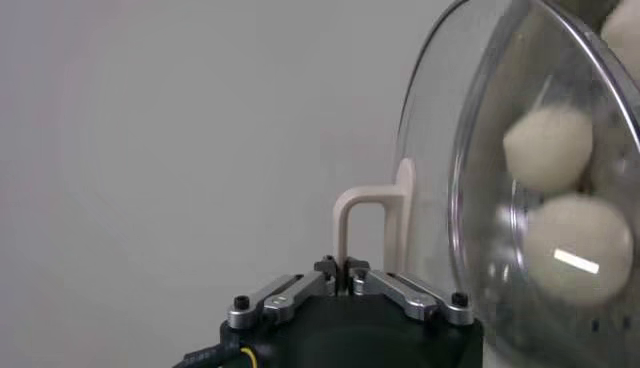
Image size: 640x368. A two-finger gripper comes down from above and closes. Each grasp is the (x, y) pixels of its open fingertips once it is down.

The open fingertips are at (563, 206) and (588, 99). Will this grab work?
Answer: No

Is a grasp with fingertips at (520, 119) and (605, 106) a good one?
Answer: No

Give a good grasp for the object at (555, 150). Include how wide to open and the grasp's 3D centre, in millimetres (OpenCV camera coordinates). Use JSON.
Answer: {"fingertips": [[533, 195], [560, 98]], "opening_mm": 88, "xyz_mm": [201, -34, 292]}

